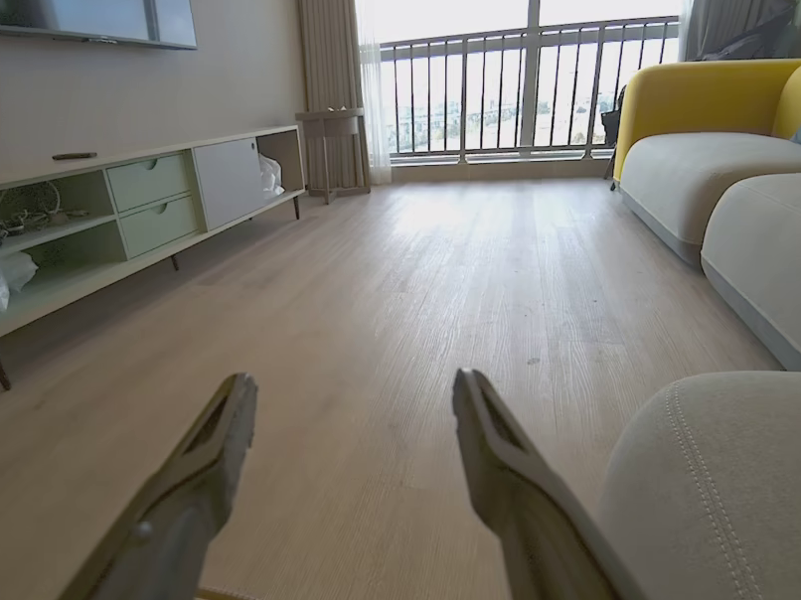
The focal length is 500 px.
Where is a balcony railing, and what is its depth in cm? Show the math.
Location: (494, 91)
Edge pixels: (528, 29), (539, 153)
Apparent size = sqrt((539 - 528)^2 + (153 - 29)^2) = 124 px
True size: about 82.2 cm
Depth = focal length * true size / apparent size = 500 * 82.2 / 124 = 331.5 cm
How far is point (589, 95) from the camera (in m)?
3.298
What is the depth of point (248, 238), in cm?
251.3
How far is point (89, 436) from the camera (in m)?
1.050
